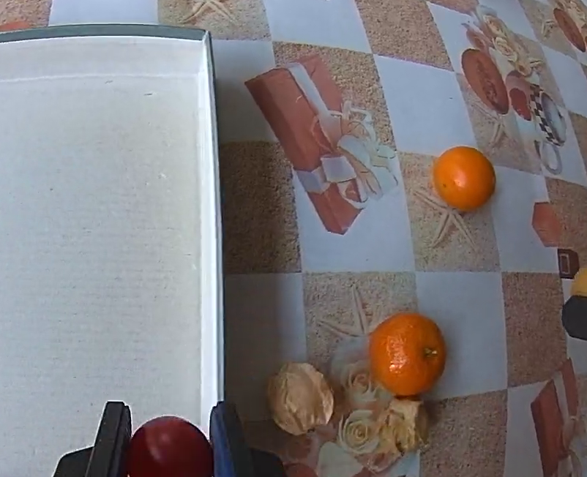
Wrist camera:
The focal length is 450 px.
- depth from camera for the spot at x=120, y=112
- About 20.0 cm from the camera.
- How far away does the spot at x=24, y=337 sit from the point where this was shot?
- Roughly 16.0 cm from the viewpoint.
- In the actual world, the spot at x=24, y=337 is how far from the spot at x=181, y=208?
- 9.0 cm or so.
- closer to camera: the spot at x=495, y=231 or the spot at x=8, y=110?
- I'd say the spot at x=8, y=110.
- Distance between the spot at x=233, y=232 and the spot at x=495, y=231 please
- approx 15.8 cm
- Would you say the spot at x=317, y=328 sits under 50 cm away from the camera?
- yes
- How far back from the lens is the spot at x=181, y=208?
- Approximately 19.7 cm.
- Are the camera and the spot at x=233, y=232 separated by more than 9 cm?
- yes
